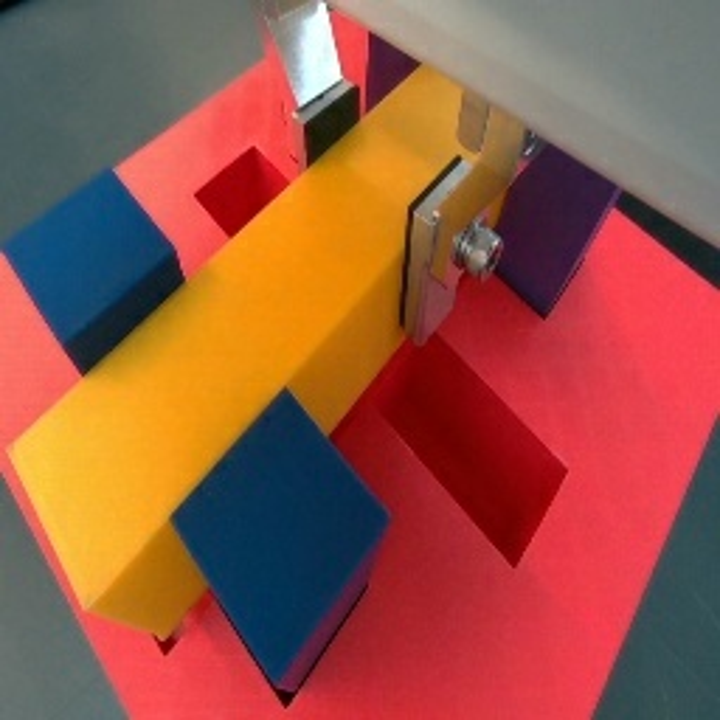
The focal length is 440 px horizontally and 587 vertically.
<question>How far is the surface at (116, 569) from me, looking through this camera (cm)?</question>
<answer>8.2 cm</answer>
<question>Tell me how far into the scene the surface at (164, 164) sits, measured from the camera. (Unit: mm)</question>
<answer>191 mm</answer>
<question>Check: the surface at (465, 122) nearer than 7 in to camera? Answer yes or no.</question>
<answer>Yes</answer>
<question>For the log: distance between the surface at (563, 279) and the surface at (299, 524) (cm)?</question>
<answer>12.2 cm</answer>
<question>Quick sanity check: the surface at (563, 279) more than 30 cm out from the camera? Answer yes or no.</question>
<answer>No</answer>
